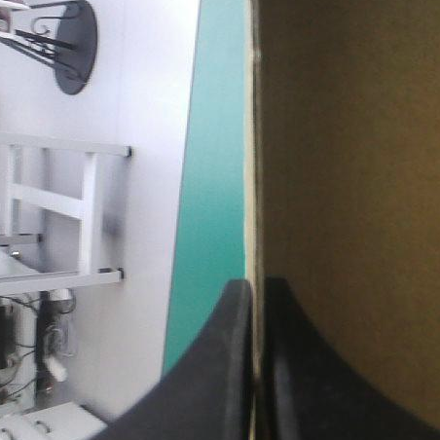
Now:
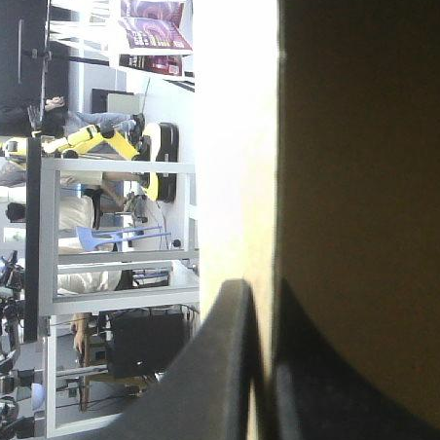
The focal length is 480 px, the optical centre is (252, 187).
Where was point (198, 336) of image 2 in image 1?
on the gripper
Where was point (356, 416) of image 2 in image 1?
on the gripper
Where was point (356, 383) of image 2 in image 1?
on the gripper
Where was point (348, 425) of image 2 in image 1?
on the gripper
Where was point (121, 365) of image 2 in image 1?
out of view
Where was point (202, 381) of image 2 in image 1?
on the gripper
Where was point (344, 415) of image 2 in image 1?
on the gripper
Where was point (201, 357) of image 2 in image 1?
on the gripper
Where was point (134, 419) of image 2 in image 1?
on the gripper
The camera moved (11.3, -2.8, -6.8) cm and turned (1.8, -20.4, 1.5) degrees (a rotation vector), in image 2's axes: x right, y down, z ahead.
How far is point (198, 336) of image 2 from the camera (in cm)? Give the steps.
Same point in image 1: it moves with the camera, so can't triangulate
Depth by eye ≈ 8.9 cm
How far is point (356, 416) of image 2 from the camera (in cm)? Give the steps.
Same point in image 1: it moves with the camera, so can't triangulate
Depth by eye ≈ 6.3 cm
